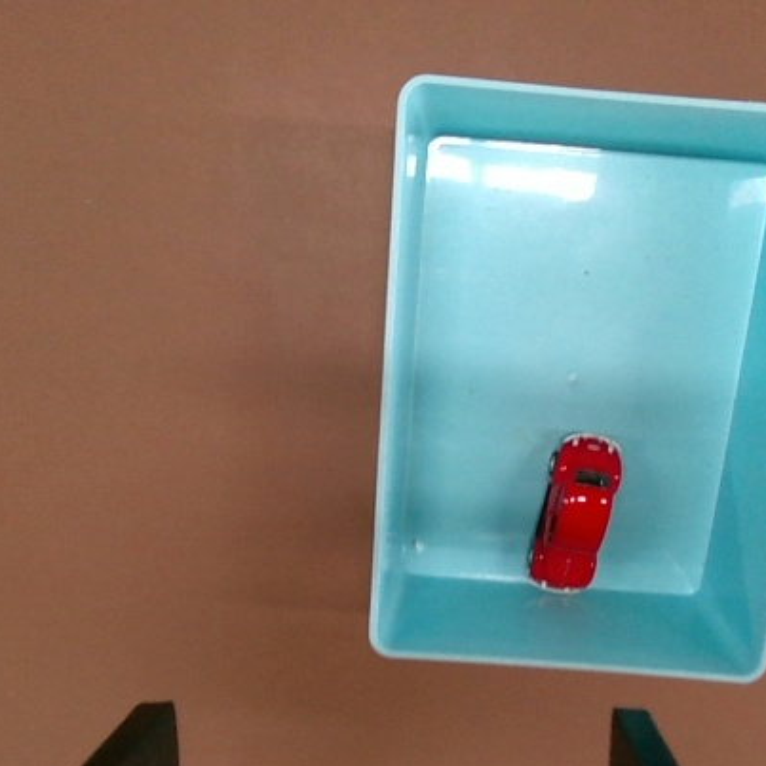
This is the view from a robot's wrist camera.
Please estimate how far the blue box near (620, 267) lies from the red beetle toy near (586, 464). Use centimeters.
I'd say 13.1 centimeters.
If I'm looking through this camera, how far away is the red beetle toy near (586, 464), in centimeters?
Approximately 48.1 centimeters.
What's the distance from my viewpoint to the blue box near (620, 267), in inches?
18.9 inches or so.
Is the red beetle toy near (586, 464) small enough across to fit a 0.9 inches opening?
no
